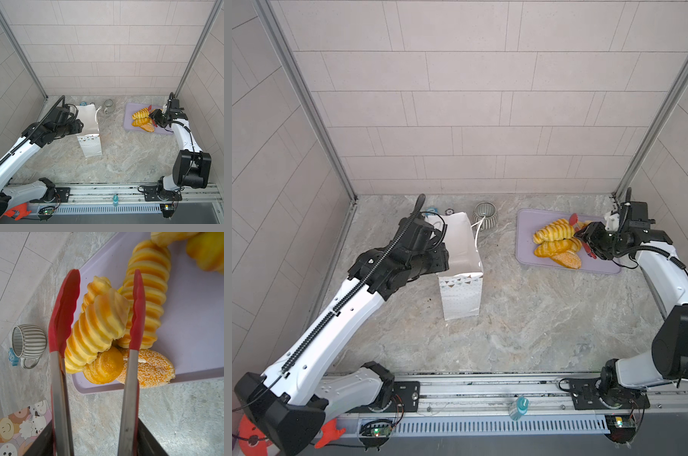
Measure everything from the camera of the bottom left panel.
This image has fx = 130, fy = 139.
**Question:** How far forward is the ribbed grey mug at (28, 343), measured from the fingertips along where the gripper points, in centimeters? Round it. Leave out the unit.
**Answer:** 27

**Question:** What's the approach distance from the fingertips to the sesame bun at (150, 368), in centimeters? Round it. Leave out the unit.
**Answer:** 9

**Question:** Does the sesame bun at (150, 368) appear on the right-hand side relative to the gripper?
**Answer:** Yes.

